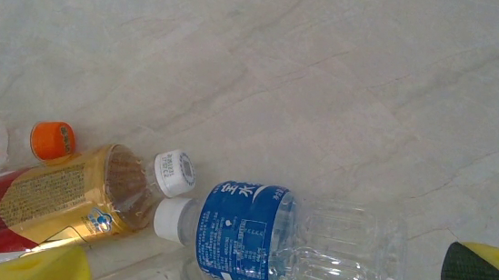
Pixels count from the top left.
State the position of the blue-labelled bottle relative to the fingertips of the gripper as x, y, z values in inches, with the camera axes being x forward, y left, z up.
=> [4.2, 0.0, -1.0]
